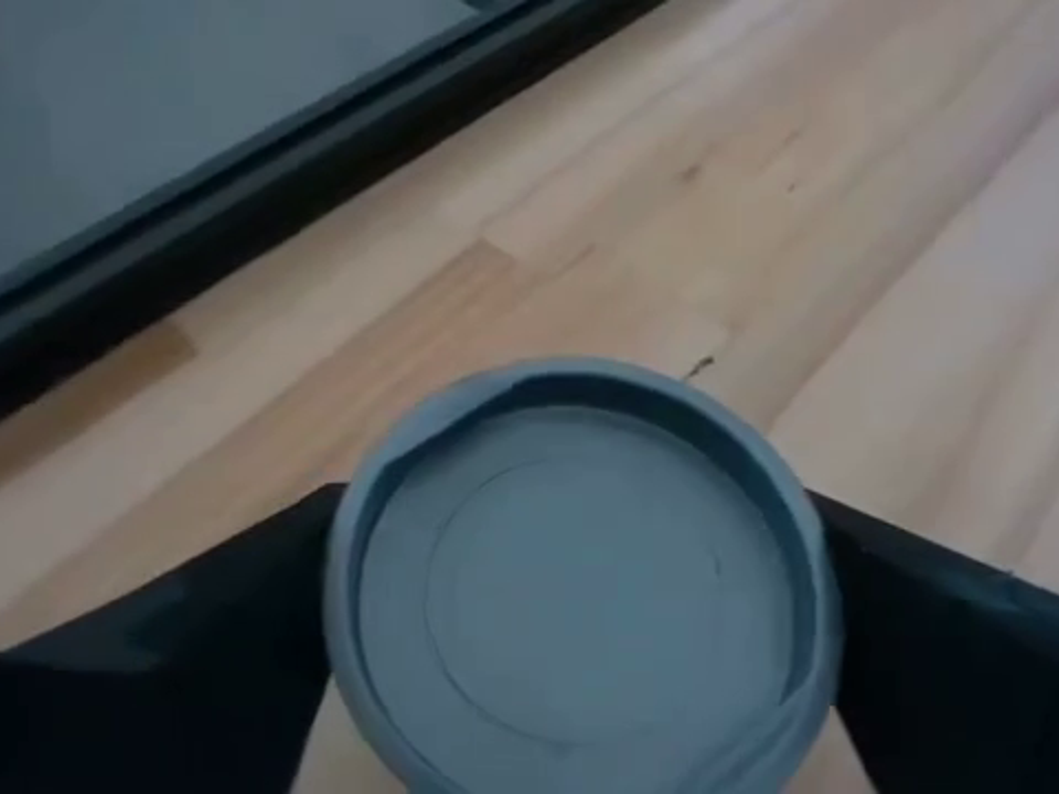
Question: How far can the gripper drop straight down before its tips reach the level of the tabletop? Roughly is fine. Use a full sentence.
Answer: The tool tip's height over the tabletop is 4 cm.

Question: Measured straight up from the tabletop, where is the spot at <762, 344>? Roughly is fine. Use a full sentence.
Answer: Measured up from the tabletop, the spot at <762, 344> is at 0 cm.

